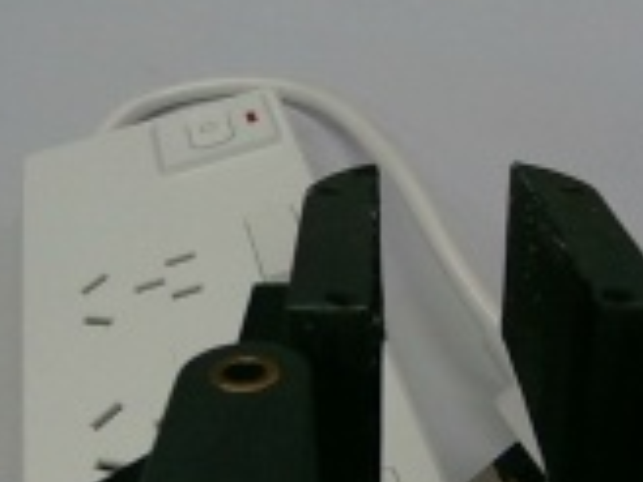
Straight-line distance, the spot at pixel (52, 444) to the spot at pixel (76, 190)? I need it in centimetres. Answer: 9.0 cm.
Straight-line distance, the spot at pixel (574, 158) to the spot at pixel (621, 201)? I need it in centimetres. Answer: 2.4 cm.
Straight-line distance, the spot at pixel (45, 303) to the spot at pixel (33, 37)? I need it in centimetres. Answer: 20.0 cm.
